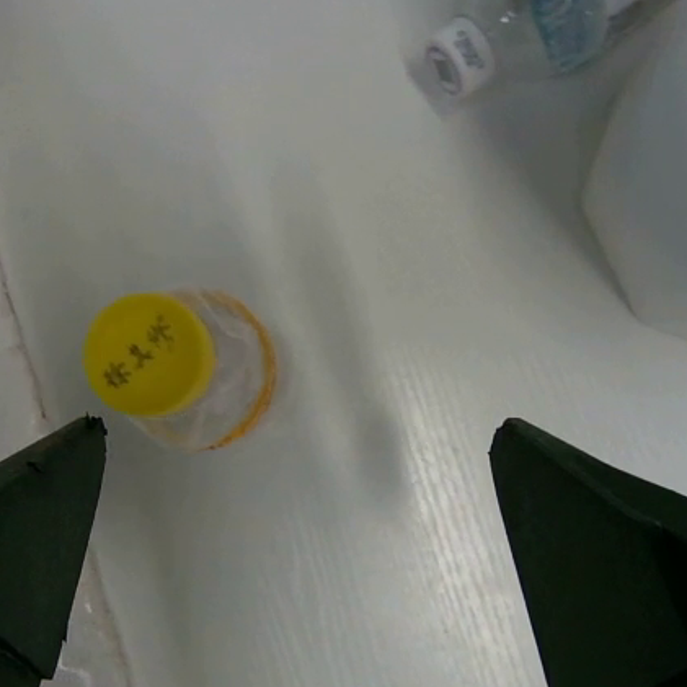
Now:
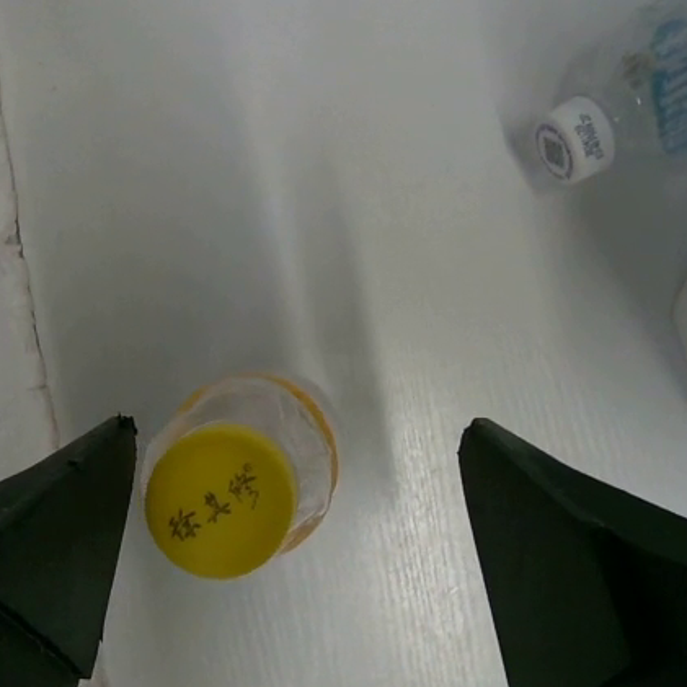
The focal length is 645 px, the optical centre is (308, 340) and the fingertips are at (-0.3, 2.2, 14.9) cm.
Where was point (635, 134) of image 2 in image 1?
[514, 45]
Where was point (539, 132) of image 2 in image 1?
[428, 56]
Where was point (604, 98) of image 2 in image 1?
[480, 16]
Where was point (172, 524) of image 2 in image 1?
[105, 376]
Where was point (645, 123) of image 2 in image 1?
[527, 37]
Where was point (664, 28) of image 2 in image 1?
out of view
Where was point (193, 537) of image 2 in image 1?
[127, 384]
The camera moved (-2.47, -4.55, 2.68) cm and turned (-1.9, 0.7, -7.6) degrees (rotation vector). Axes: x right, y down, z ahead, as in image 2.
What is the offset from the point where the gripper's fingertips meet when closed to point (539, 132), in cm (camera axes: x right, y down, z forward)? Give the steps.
Same point in image 1: (428, 56)
Lens distortion: small
Without the rotation = (428, 56) rotated by (1.9, -0.7, 7.6) degrees = (460, 49)
Parallax in y = 49 − 132 = -83 px
Pixels from centre = 49 − 340 = -291 px
Depth = (focal length × move down − pixels from centre × move ahead) ÷ parallax = (645 × (-4.55) − (-291) × 2.68) ÷ (-83) = (-2934.75 − (-779.88)) ÷ (-83) = -2154.87 ÷ (-83) = 26.0 cm
Right of the camera = (x − centre x) × depth ÷ focal length = (539 − 308) × 26.0 ÷ 645 = 9.3 cm
Down from the camera = (y − centre y) × depth ÷ focal length = (132 − 340) × 26.0 ÷ 645 = -8.4 cm
From the fingertips = (right, down, depth) − fingertips = (9.3, -8.4, 26.0) − (-0.3, 2.2, 14.9) = (9.6, -10.6, 11.1) cm
If I closed now, would that point be between the fingertips? no
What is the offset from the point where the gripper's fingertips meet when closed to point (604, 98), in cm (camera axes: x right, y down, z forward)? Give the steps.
Same point in image 1: (480, 16)
Lens distortion: small
Without the rotation = (480, 16) rotated by (1.9, -0.7, 7.6) degrees = (518, 16)
Parallax in x = 518 − 604 = -86 px
Pixels from centre = 518 − 308 = 210 px
Depth = (focal length × move right − pixels from centre × move ahead) ÷ parallax = (645 × (-2.47) − 210 × 2.68) ÷ (-86) = (-1593.15 − 562.8) ÷ (-86) = -2155.95 ÷ (-86) = 25.1 cm
Right of the camera ≈ 11.6 cm
Down from the camera ≈ -9.5 cm
From the fingertips = (right, down, depth) − fingertips = (11.6, -9.5, 25.1) − (-0.3, 2.2, 14.9) = (11.9, -11.7, 10.2) cm
If I closed now, would that point be between the fingertips? no
